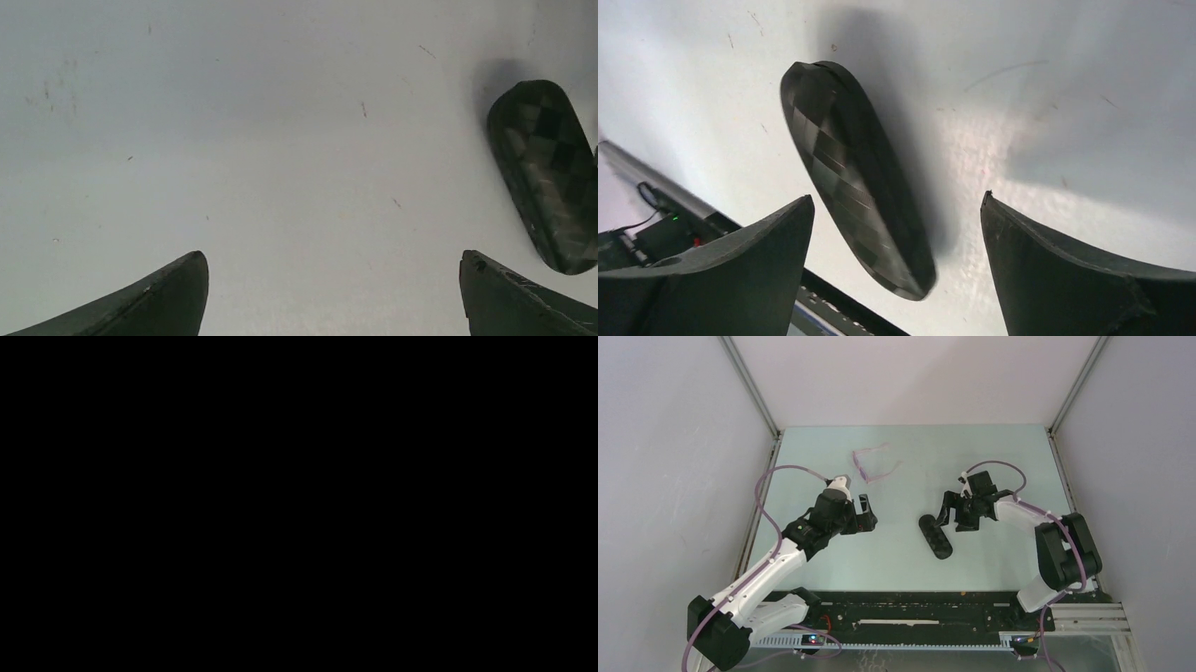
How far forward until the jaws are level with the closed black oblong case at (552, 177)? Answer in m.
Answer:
About 0.136 meters
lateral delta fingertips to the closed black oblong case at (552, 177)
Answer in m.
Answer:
Right: 0.159 meters
